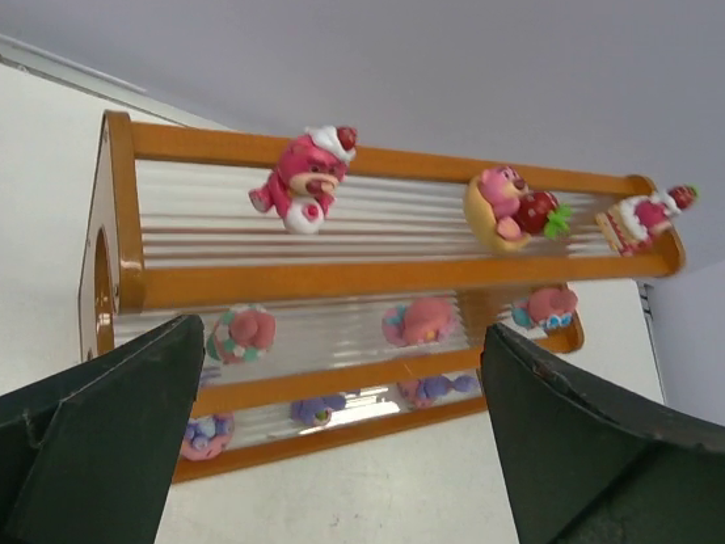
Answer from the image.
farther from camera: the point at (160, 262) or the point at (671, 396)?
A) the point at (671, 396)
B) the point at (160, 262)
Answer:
A
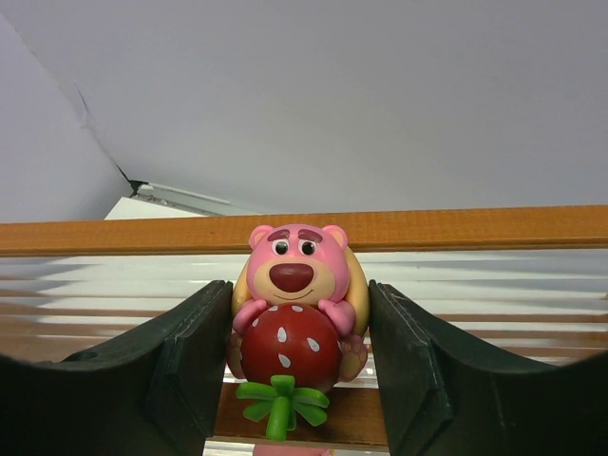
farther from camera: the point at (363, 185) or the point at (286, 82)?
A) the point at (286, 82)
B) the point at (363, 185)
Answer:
B
